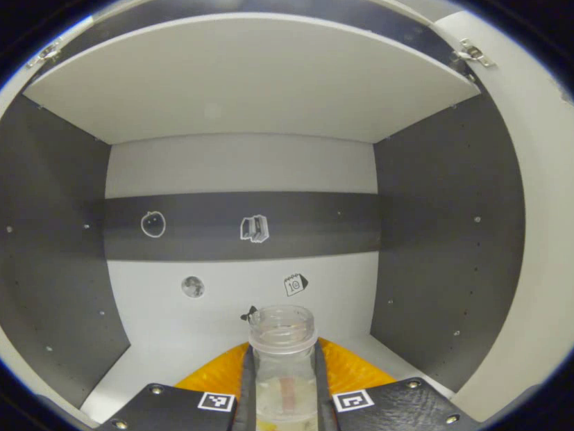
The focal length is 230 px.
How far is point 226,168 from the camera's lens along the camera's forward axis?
228 mm

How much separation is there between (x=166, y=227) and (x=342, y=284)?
0.216 m

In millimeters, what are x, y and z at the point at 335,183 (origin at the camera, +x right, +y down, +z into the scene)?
(56, -43, 251)

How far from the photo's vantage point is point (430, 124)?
0.573ft

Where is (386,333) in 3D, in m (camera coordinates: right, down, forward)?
(0.131, 0.171, 0.230)

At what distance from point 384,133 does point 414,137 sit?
4.2 cm

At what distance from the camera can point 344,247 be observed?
0.251 meters

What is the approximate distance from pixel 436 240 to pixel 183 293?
27.2 centimetres

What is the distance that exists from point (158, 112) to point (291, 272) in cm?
23.2

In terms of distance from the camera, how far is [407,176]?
0.218 m

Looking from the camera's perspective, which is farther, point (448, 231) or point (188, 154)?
point (188, 154)

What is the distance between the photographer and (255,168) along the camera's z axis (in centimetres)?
23.4

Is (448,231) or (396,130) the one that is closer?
(448,231)

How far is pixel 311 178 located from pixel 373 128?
0.098 m

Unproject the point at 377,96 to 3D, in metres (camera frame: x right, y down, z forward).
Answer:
(0.078, -0.117, 0.155)

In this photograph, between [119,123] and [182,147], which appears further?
[182,147]

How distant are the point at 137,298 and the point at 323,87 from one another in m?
0.310

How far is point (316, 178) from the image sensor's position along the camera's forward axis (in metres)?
0.246

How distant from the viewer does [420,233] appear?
0.199 meters

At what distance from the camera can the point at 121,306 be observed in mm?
196

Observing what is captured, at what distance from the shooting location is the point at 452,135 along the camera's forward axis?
0.497 ft
